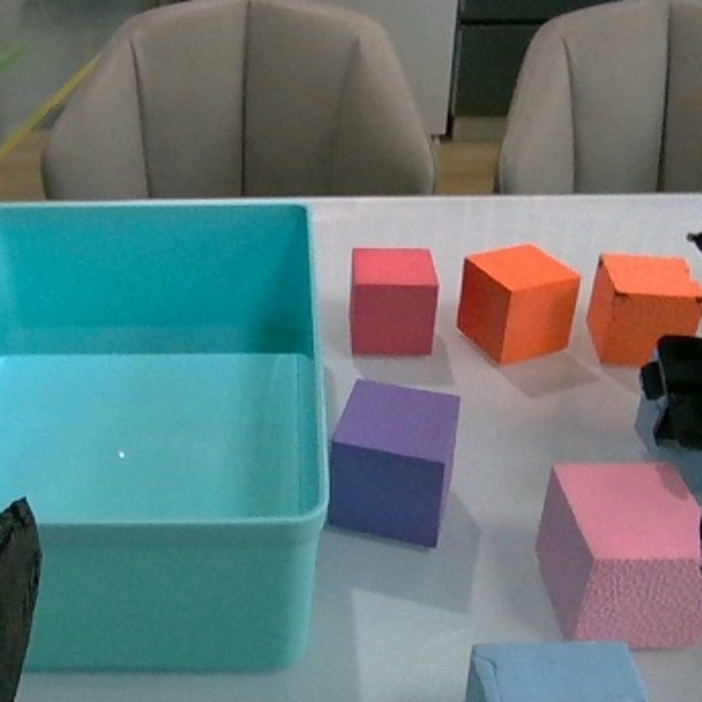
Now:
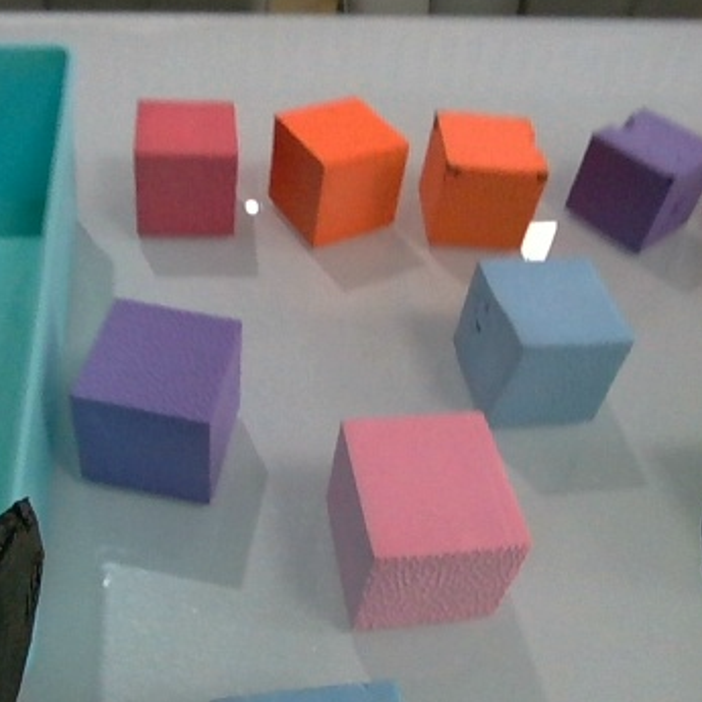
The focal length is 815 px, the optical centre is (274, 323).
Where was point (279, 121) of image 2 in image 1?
[469, 261]
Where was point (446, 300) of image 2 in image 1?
[622, 404]
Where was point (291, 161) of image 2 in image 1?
[479, 294]
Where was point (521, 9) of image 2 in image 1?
[660, 190]
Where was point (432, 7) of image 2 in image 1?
[578, 189]
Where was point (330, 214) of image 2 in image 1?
[515, 335]
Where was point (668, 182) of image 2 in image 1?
out of view
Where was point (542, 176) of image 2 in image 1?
[700, 299]
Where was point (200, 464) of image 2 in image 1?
[432, 507]
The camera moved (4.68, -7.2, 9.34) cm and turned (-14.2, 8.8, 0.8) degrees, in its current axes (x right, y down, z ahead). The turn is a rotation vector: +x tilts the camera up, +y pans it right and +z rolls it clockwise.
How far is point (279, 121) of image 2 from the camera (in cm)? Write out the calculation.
Match in image 1: (469, 261)
Lens distortion: small
Corrected for the turn = (469, 261) rotated by (14.2, -8.8, -0.8) degrees = (344, 51)
Parallax in y = 51 - 121 = -70 px
Pixels from centre = 51 - 323 = -272 px
Depth = (focal length × move down - pixels from centre × move ahead) / parallax = (815 × (-7.2) - (-272) × 9.34) / (-70) = (-5868 - (-2540.48)) / (-70) = -3327.52 / (-70) = 47.5 cm
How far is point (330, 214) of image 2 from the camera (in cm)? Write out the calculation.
Match in image 1: (515, 335)
Lens distortion: small
Corrected for the turn = (515, 335) rotated by (14.2, -8.8, -0.8) degrees = (387, 130)
Parallax in y = 130 - 214 = -84 px
Pixels from centre = 130 - 323 = -193 px
Depth = (focal length × move down - pixels from centre × move ahead) / parallax = (815 × (-7.2) - (-193) × 9.34) / (-84) = (-5868 - (-1802.62)) / (-84) = -4065.38 / (-84) = 48.4 cm
